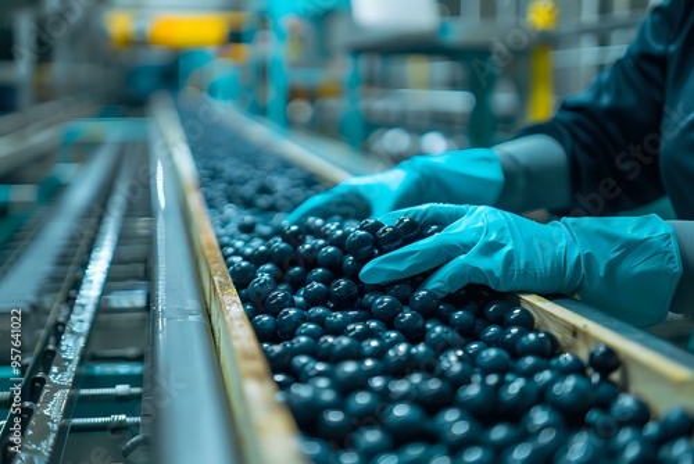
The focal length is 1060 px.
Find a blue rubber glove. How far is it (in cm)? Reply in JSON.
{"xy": [543, 257], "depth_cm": 79.9}
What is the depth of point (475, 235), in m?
0.818
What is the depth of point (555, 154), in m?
0.995
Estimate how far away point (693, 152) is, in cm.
90.7
